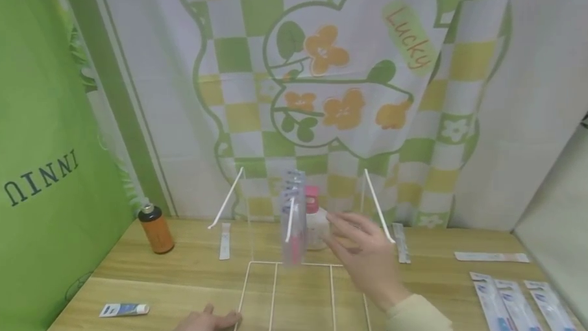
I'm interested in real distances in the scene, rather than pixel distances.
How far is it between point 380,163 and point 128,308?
2.084 ft

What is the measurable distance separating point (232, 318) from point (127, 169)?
0.53 meters

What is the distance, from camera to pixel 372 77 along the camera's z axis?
2.012ft

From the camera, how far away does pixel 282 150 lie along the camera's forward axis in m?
0.72

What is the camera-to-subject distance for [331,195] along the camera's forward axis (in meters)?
0.79

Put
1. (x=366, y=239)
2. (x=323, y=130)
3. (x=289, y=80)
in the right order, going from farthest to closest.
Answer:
(x=323, y=130)
(x=289, y=80)
(x=366, y=239)

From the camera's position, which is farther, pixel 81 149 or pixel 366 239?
pixel 81 149

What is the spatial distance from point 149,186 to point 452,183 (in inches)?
30.54

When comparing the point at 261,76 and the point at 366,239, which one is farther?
the point at 261,76

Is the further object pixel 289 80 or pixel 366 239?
pixel 289 80

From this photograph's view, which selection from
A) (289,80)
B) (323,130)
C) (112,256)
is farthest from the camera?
(112,256)

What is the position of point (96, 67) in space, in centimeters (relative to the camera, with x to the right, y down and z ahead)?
(-43.1, -24.0, 65.4)

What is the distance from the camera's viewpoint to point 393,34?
57.1cm

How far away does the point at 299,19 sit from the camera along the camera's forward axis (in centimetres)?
55.6

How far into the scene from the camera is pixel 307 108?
64.6 cm

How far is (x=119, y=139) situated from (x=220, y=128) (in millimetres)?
291

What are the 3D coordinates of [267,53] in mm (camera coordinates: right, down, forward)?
(-50, -231, 592)

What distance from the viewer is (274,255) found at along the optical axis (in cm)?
74.3

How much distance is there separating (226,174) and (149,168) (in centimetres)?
23.0

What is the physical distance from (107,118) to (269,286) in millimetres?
586

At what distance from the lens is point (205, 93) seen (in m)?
0.64

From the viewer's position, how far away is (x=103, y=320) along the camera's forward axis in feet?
1.97

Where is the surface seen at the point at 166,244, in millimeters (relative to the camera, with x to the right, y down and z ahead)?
(-322, 220, 756)
